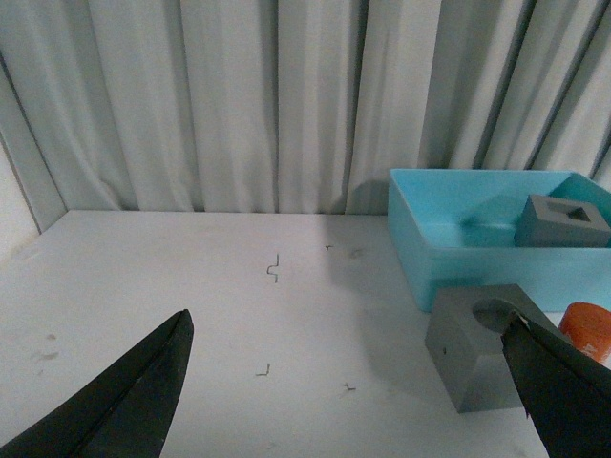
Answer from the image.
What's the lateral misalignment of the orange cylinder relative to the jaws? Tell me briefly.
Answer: Approximately 10.1 in to the right.
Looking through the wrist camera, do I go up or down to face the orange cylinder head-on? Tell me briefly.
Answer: Down, in the image.
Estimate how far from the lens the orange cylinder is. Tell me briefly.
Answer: Approximately 14.0 in.
